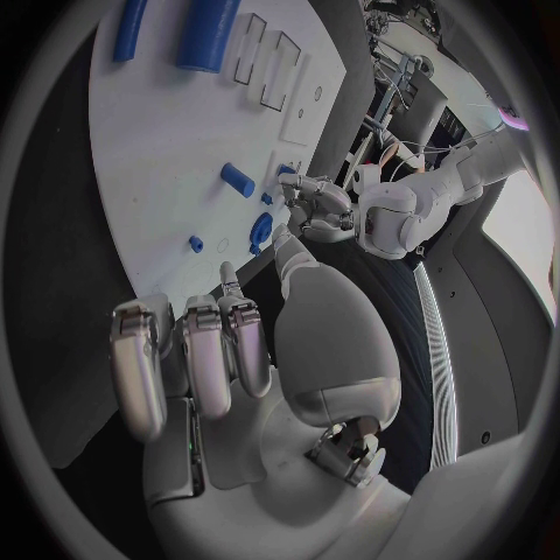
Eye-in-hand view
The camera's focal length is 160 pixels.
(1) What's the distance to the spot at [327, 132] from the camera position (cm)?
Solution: ~31.8 centimetres
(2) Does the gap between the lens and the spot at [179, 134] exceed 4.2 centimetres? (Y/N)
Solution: Y
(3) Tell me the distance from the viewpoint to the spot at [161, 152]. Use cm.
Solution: ~8.6 centimetres
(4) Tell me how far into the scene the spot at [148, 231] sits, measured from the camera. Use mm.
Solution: ~110 millimetres
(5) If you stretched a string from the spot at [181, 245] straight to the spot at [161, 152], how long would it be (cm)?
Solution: ~8.5 centimetres
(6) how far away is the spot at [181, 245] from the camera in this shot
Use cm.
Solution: ~15.5 centimetres
